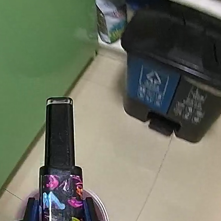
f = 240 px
the bag located at <109, 14> distance to camera (meters)	0.971
the pedal bin located at <184, 72> z-depth (meters)	0.629
camera depth of point <77, 108> (meters)	0.973
viewer distance to point <199, 107> (meters)	0.728
direct distance the bag located at <109, 14>–the pedal bin located at <184, 72> (meters)	0.500
